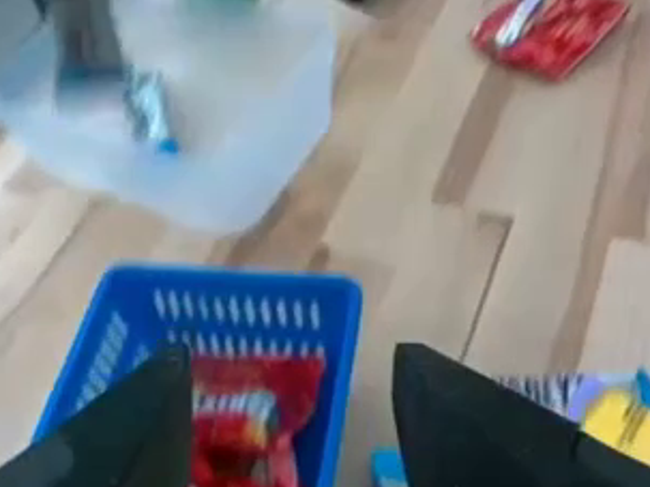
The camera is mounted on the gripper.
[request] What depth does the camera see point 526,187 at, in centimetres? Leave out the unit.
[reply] 37.1
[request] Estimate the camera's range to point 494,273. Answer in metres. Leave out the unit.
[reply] 0.340
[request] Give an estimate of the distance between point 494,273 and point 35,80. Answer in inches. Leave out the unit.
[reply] 11.6
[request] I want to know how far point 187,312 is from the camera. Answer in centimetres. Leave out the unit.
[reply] 30.1
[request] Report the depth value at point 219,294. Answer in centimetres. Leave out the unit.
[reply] 29.0
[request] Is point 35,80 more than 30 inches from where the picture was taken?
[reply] no
